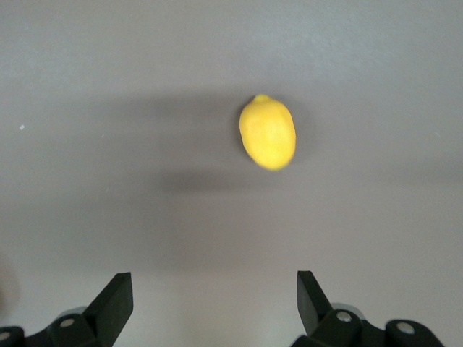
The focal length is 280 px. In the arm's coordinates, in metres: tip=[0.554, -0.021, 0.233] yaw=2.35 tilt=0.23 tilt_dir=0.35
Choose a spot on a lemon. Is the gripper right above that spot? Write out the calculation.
Lemon: at (268, 134)
Where the gripper would land: (240, 163)
Error right in the picture: about 0.034 m
Error up in the picture: about 0.048 m
Picture right, in the arm's axes = (cos(yaw), sin(yaw)) = (cos(2.35), sin(2.35)) = (-0.703, 0.711)
Picture up, in the arm's axes = (-sin(yaw), cos(yaw)) = (-0.711, -0.703)
Move = error right * picture right + error up * picture up = 0.034 * (-0.703, 0.711) + 0.048 * (-0.711, -0.703) = (-0.058, -0.010) m
Goal = tip + move = (0.554, -0.021) + (-0.058, -0.010) = (0.496, -0.031) m
Distance to move = sqrt((-0.058)^2 + (-0.010)^2) = 0.059 m
Lined up (within 0.02 m)? 0.059 >= 0.02, so no
